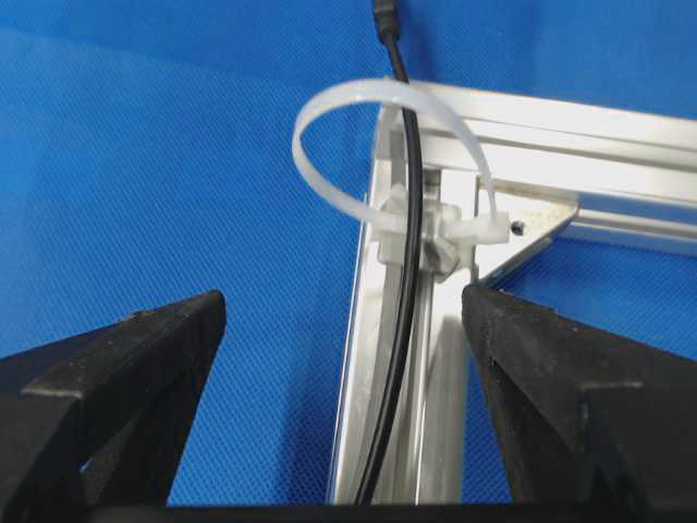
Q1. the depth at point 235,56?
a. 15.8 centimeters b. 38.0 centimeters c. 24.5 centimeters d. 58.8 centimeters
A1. c

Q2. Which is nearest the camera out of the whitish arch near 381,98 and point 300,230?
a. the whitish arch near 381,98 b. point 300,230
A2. a

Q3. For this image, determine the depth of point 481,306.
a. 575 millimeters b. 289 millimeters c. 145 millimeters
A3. c

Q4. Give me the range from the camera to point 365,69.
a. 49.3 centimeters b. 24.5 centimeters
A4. b

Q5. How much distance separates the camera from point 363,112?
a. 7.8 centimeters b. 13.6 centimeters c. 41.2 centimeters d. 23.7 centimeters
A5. d

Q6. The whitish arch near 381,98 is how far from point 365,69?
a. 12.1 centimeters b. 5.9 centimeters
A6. a

